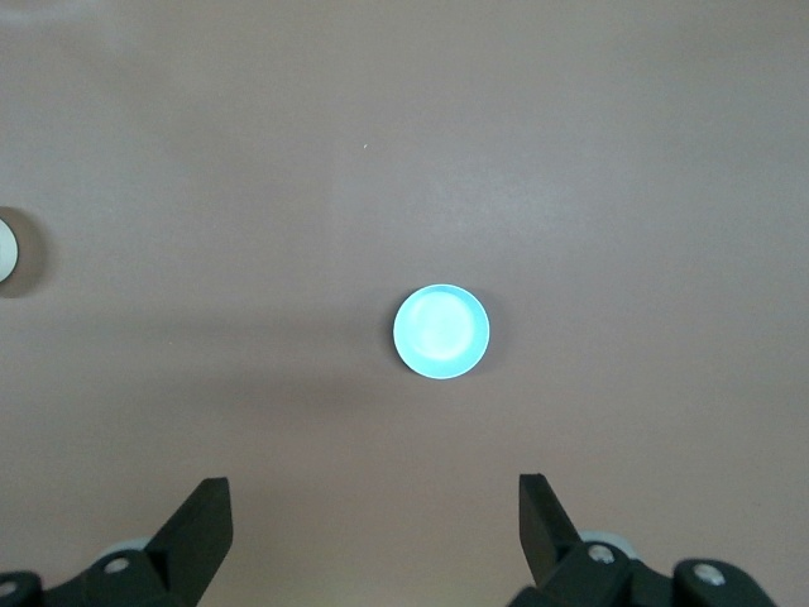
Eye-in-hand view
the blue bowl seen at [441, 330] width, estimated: 125 mm
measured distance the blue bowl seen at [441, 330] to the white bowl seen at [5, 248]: 576 mm
